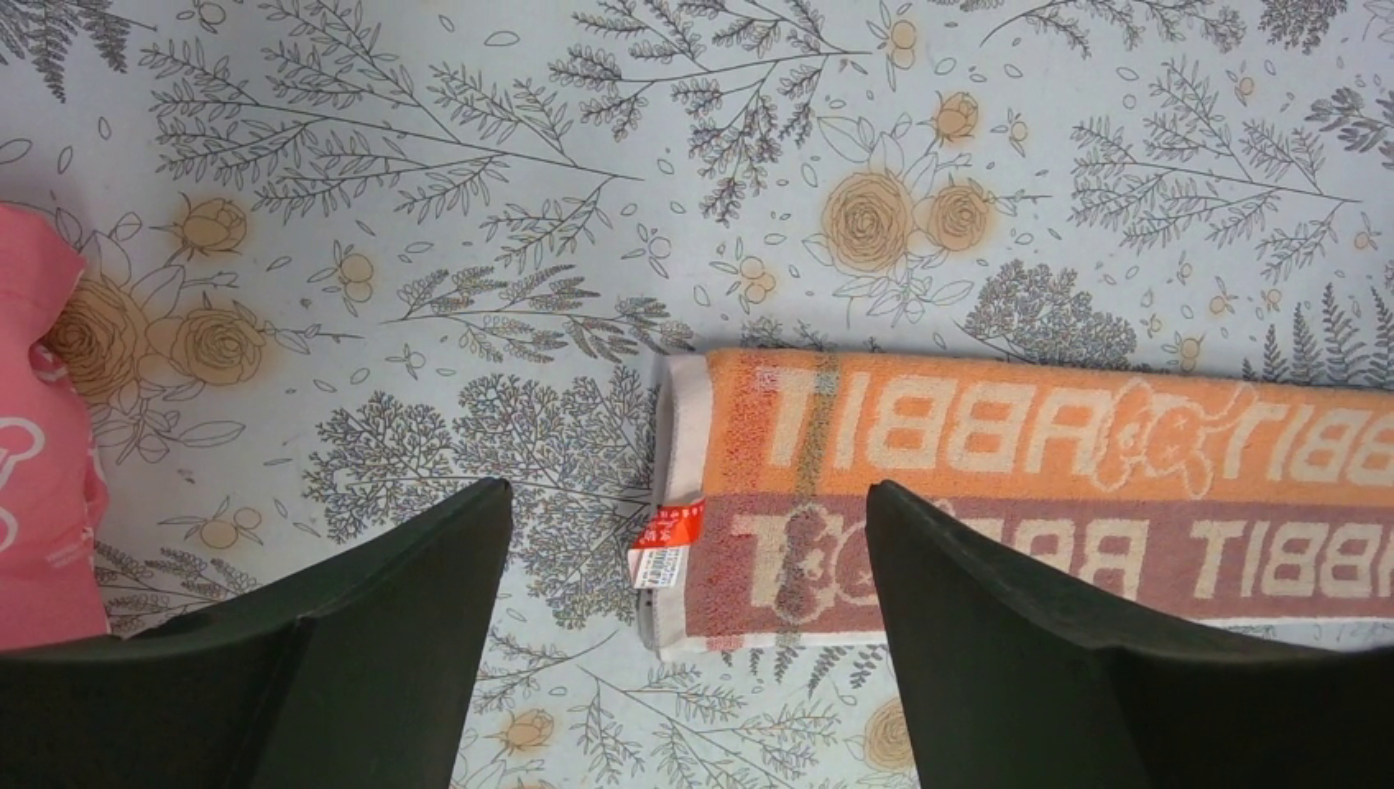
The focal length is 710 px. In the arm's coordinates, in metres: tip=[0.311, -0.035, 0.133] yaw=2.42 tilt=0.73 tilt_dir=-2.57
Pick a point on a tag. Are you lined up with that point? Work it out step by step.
Tag: at (674, 525)
Going straight down, the gripper lands at: (613, 394)
Gap right in the image ≈ 0.020 m
Gap up in the image ≈ -0.047 m
Image right, in the arm's axes = (cos(yaw), sin(yaw)) = (cos(2.42), sin(2.42)) = (-0.751, 0.661)
Image up, in the arm's axes = (-sin(yaw), cos(yaw)) = (-0.661, -0.751)
Move = gap right * image right + gap up * image up = 0.020 * (-0.751, 0.661) + (-0.047) * (-0.661, -0.751) = (0.016, 0.049) m
Target = tip + move = (0.311, -0.035) + (0.016, 0.049) = (0.327, 0.014) m
Length of the move = sqrt(0.016^2 + 0.049^2) = 0.052 m
Lined up (within 0.02 m)? 0.052 >= 0.02, so no
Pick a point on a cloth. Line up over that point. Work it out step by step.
Cloth: at (1192, 489)
Going straight down, the gripper lands at: (613, 394)
Gap right in the image ≈ 0.276 m
Gap up in the image ≈ -0.055 m
Image right, in the arm's axes = (cos(yaw), sin(yaw)) = (cos(2.42), sin(2.42)) = (-0.751, 0.661)
Image up, in the arm's axes = (-sin(yaw), cos(yaw)) = (-0.661, -0.751)
Move = gap right * image right + gap up * image up = 0.276 * (-0.751, 0.661) + (-0.055) * (-0.661, -0.751) = (-0.171, 0.224) m
Target = tip + move = (0.311, -0.035) + (-0.171, 0.224) = (0.140, 0.189) m
Length of the move = sqrt((-0.171)^2 + 0.224^2) = 0.282 m
Lined up already (within 0.02 m)? 0.282 >= 0.02, so no
